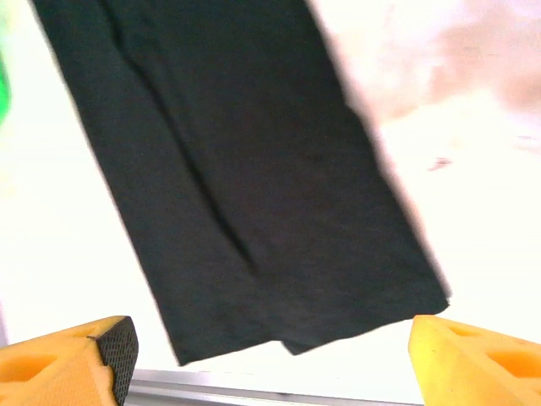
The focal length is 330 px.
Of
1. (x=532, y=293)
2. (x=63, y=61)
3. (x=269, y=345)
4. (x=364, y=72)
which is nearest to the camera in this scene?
(x=532, y=293)

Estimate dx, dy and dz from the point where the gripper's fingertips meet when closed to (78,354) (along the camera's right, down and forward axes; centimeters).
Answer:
(-4.1, -0.4, -2.4)

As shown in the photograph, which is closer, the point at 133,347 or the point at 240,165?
the point at 133,347

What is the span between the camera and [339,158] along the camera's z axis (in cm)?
21.3

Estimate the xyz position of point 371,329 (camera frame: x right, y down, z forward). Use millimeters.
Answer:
(66, 81, 217)

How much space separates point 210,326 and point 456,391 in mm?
253

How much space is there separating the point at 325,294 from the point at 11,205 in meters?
0.513

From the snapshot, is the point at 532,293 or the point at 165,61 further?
the point at 165,61

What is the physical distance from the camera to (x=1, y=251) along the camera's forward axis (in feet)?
1.796

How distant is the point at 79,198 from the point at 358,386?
35.7 cm

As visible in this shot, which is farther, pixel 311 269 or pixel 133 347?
pixel 311 269

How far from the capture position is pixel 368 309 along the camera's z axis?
21.6cm

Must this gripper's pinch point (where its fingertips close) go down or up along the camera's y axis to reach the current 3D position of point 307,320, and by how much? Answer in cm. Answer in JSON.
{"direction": "down", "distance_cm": 4.7}

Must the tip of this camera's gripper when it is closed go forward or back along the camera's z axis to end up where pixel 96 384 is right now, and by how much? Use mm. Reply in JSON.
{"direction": "back", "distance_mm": 18}

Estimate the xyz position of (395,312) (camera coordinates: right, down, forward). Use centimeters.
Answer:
(7.8, 6.6, 20.7)

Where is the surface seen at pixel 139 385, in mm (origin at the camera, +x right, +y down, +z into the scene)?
(-148, 203, 374)

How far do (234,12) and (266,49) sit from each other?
3.9 cm

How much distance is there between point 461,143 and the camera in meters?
0.178

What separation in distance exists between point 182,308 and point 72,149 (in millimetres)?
233

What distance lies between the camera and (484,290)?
182 millimetres

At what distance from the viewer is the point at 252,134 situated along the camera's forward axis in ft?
0.800

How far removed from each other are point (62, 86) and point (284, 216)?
1.054 ft

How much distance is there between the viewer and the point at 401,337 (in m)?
0.209

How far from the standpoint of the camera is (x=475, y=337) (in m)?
0.075

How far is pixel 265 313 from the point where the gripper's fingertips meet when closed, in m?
0.176

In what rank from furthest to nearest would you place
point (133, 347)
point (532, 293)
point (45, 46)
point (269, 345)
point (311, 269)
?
point (45, 46) → point (269, 345) → point (311, 269) → point (532, 293) → point (133, 347)

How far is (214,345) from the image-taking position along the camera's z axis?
0.298m
